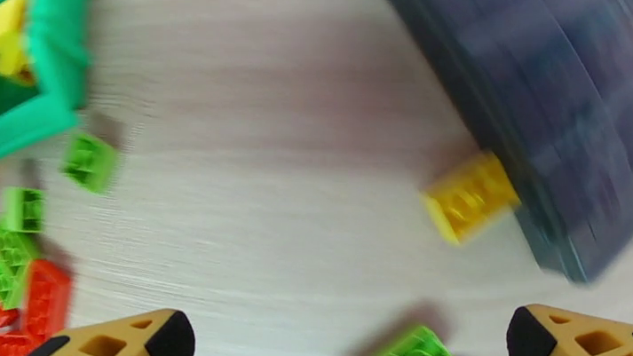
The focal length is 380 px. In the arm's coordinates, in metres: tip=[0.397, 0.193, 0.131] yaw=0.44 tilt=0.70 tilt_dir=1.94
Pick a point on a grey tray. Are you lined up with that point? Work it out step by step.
Grey tray: at (529, 67)
Going straight down, the gripper lands at: (337, 281)
Error right in the picture ≈ 0.099 m
Error up in the picture ≈ 0.108 m
Picture right, in the arm's axes = (cos(yaw), sin(yaw)) = (cos(0.44), sin(0.44)) = (0.905, 0.426)
Picture up, in the arm's axes = (-sin(yaw), cos(yaw)) = (-0.426, 0.905)
Move = error right × picture right + error up × picture up = 0.099 × (0.905, 0.426) + 0.108 × (-0.426, 0.905) = (0.044, 0.140) m
New position = tip + move = (0.397, 0.193) + (0.044, 0.140) = (0.441, 0.333) m
Length of the move = √(0.044² + 0.140²) = 0.147 m
Lined up (within 0.02 m)? 0.147 ≥ 0.02, so no
